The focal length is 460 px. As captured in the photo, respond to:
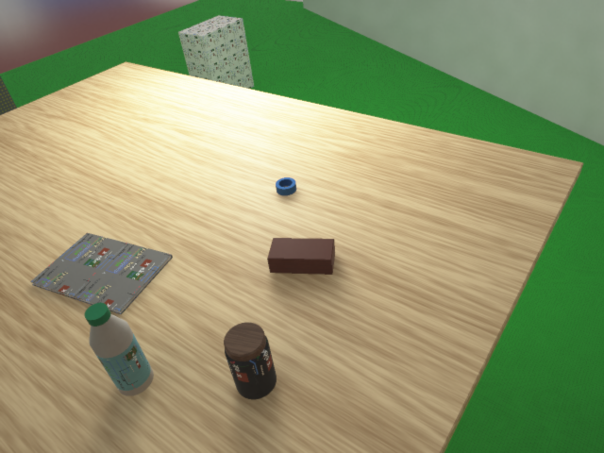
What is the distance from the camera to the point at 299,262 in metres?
0.84

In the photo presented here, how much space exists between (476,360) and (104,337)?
0.53 m

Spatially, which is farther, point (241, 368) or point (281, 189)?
point (281, 189)

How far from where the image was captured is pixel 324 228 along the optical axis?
95.3 centimetres

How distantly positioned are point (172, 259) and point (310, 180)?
372 millimetres

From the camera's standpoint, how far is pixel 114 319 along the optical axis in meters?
0.63

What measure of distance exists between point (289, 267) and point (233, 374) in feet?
0.85

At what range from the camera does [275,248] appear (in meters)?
0.86

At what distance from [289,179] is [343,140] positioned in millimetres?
241

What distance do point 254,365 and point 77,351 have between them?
1.140 ft

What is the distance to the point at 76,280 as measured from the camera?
891 millimetres

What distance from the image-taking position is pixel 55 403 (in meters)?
0.70

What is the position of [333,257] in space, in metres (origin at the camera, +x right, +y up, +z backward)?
(0.059, -0.057, -0.861)

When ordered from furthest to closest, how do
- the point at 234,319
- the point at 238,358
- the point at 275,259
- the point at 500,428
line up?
1. the point at 500,428
2. the point at 275,259
3. the point at 234,319
4. the point at 238,358

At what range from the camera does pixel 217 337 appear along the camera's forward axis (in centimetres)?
76.4

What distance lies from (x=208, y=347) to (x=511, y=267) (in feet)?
1.79

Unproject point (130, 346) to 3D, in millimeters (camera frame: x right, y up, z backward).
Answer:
(-241, -169, -649)

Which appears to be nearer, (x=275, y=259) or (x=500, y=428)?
(x=275, y=259)

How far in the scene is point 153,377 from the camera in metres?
0.72

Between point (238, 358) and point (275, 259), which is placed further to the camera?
point (275, 259)

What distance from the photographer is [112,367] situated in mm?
647

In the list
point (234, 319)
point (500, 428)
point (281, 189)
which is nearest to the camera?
point (234, 319)

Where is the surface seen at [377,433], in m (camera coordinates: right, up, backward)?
(0.101, -0.276, -0.614)
